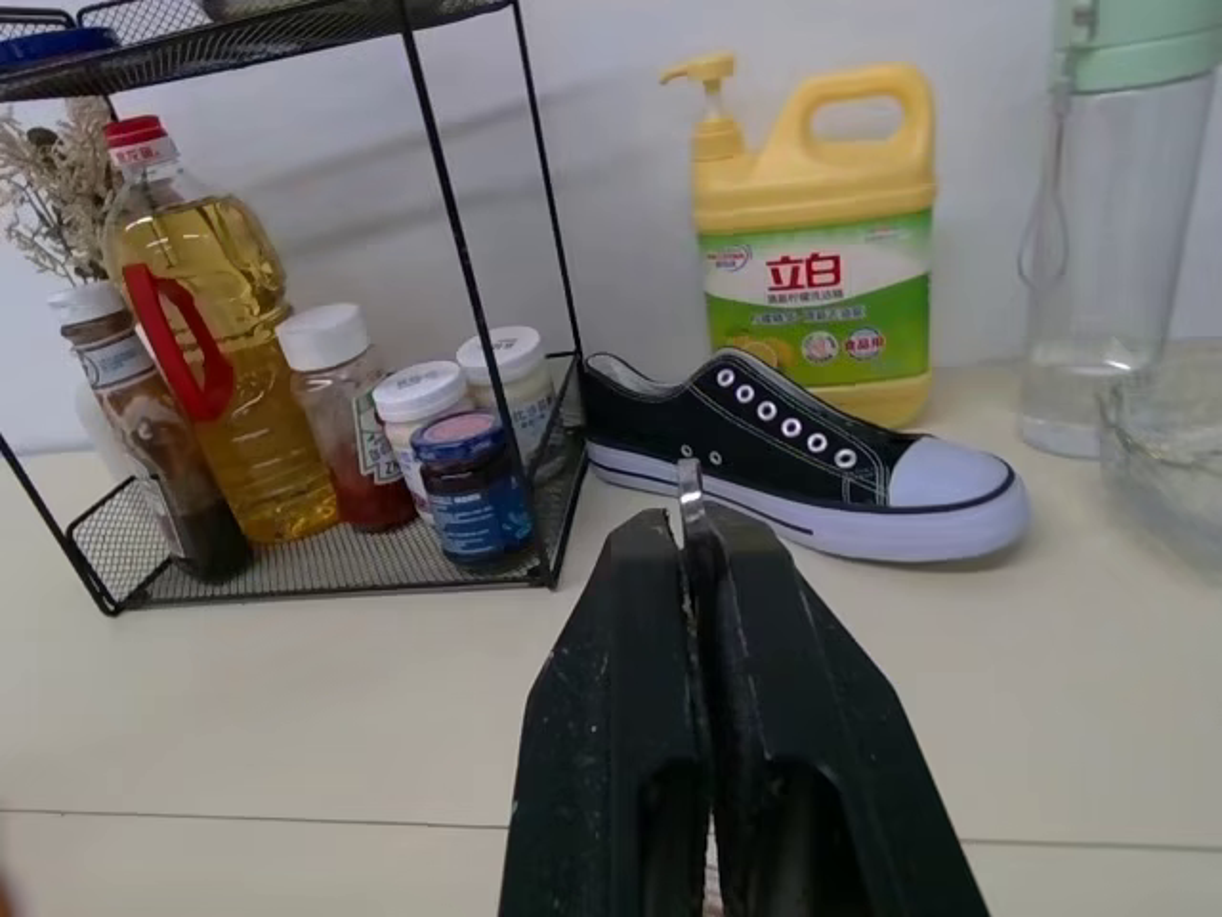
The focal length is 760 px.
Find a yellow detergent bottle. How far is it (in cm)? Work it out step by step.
Pixel: (818, 237)
Edge pixels: (697, 241), (930, 241)
Apparent span = 930 - 697 = 233 px
Actual span ≈ 14.0 cm
Depth = focal length · actual span / apparent span = 760 · 14.0 / 233 = 45.7 cm
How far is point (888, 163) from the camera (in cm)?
43.6
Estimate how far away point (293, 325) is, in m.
0.46
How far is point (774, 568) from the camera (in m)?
0.08
